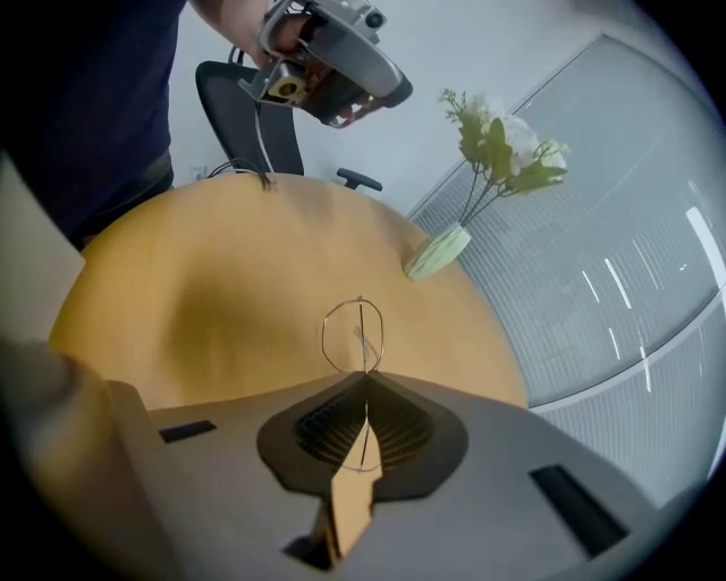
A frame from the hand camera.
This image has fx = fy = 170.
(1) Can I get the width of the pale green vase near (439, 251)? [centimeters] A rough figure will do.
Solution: Something like 5 cm.
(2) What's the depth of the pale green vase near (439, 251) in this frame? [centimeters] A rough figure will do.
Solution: Its depth is about 25 cm.
